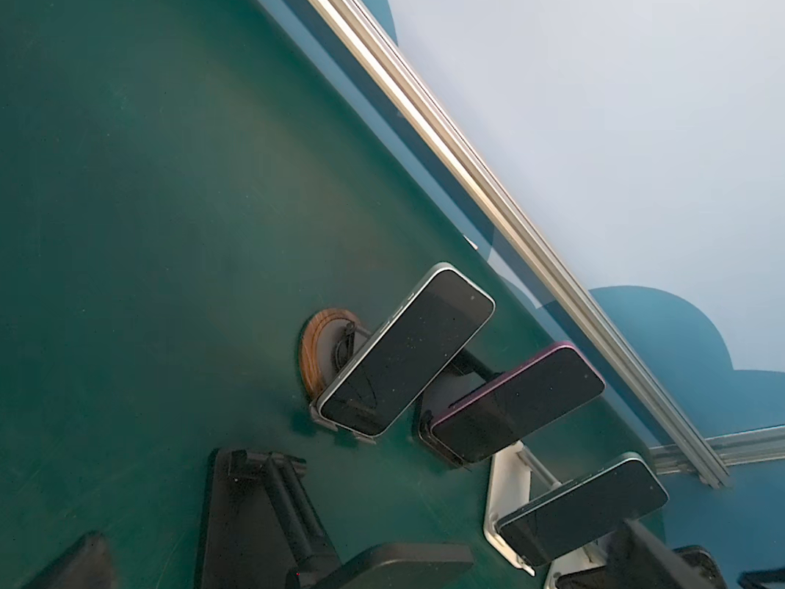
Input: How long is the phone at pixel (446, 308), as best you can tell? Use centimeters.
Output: About 14.3 centimetres
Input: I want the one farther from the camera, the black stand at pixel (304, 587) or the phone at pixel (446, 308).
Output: The phone
